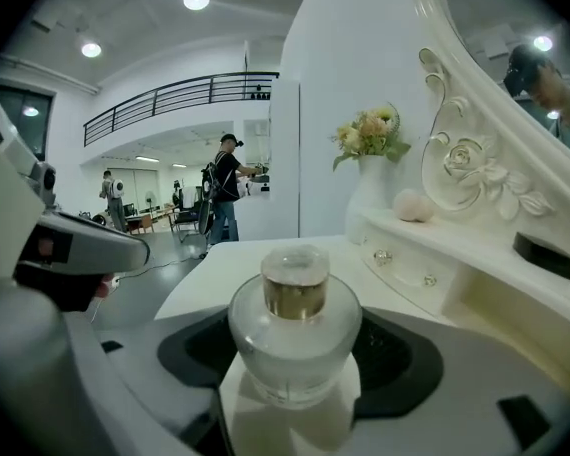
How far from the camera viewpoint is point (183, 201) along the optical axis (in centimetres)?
245.1

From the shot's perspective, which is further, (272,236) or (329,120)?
(272,236)

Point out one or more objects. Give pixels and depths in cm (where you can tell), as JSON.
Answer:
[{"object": "small container", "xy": [294, 317]}, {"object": "white vase", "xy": [368, 203], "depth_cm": 29.9}]

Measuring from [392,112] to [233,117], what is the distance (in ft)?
11.44

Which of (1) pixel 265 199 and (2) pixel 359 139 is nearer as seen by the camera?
(2) pixel 359 139

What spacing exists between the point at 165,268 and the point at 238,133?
2.83 m

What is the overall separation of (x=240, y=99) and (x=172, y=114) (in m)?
1.58

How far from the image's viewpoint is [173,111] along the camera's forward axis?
2458 millimetres

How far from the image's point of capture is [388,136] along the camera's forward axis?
9.83 inches

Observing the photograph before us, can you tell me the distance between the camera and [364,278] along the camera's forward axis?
8.02 inches

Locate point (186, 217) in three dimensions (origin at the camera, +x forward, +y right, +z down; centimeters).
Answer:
(234.8, -168.8, -18.2)

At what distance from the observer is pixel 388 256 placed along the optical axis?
174 mm

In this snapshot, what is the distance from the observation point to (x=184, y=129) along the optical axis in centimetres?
272.2

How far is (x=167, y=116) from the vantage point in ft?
8.10

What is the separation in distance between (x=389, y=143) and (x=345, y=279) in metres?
0.30

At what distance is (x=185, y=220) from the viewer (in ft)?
7.56

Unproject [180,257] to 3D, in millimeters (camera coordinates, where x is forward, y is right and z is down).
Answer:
(2044, -1597, 445)

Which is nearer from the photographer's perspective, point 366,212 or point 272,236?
point 366,212
